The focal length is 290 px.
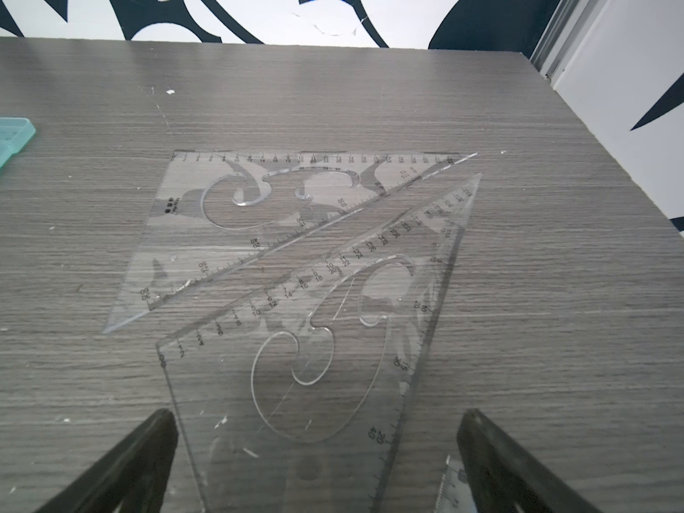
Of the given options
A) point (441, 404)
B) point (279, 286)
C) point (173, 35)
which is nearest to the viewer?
point (441, 404)

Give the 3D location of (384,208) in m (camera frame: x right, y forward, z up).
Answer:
(0.029, 0.204, 0.031)

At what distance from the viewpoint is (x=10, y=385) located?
4.95 inches

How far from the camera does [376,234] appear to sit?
0.190 m

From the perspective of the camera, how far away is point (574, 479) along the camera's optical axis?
125 mm

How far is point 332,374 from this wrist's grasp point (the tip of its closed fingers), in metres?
0.045

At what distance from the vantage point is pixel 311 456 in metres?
0.121

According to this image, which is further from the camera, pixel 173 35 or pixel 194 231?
pixel 173 35

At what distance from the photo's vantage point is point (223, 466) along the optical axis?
0.383 feet

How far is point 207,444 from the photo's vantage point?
12.0cm

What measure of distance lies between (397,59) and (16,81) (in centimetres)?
41.1

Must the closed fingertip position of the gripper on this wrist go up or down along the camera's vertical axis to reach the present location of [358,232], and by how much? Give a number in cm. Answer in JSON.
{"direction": "up", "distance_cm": 6.6}

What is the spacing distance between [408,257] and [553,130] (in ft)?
0.724

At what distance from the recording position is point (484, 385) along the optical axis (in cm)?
14.3

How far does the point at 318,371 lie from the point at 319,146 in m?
0.170

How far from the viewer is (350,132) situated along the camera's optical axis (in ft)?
0.838

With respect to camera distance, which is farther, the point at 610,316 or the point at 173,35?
the point at 173,35

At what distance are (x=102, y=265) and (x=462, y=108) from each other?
12.82 inches

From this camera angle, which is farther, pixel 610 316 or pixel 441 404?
pixel 610 316

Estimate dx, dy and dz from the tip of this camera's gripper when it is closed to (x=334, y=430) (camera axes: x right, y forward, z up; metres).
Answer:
(0.001, 0.032, -0.021)

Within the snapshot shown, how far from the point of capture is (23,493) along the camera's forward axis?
0.348 feet

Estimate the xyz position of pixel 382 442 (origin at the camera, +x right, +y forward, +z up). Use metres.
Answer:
(0.017, 0.126, -0.076)

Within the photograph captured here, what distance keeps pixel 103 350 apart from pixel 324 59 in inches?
13.63

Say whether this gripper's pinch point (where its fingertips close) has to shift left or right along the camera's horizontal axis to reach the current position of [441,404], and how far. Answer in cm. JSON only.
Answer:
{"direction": "right", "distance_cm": 5.1}

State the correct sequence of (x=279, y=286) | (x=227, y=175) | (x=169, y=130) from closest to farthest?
(x=279, y=286)
(x=227, y=175)
(x=169, y=130)

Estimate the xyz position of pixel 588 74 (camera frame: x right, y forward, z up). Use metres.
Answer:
(0.270, 0.332, 0.187)
